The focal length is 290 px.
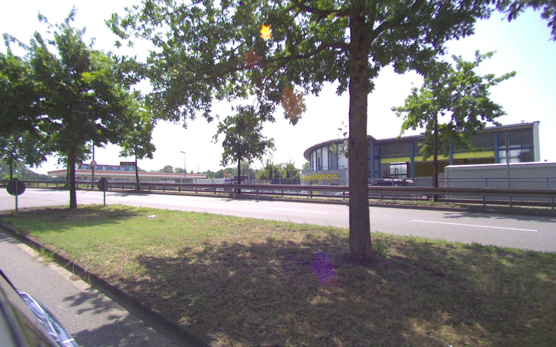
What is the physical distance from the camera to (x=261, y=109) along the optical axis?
21.2 ft

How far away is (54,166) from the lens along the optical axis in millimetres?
33617

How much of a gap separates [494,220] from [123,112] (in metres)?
14.1

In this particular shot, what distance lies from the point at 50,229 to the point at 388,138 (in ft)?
87.7

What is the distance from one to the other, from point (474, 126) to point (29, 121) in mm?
18319

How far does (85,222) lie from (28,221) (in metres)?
1.84

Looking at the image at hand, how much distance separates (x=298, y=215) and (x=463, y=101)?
7.70m

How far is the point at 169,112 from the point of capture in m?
4.79

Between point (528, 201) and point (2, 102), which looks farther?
point (528, 201)

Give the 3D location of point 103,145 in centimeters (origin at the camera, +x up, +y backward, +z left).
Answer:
(114, -1246, 733)

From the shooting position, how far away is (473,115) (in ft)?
37.2

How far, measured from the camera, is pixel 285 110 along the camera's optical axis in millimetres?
6491

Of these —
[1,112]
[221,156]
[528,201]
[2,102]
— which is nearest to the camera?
[2,102]

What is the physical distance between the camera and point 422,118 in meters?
14.1

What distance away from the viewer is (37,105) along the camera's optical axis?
10.6 meters

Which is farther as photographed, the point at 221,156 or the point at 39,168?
the point at 39,168

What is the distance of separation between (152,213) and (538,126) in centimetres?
2667

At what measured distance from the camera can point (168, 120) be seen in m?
4.97

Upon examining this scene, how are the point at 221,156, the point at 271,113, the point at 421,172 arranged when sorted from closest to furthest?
1. the point at 271,113
2. the point at 221,156
3. the point at 421,172

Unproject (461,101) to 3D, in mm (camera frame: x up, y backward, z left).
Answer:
(2666, -11226, -7295)

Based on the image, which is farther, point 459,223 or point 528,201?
point 528,201

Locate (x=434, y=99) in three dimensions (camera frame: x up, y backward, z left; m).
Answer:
(3.06, -12.52, -6.96)

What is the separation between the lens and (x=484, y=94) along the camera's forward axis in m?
11.1
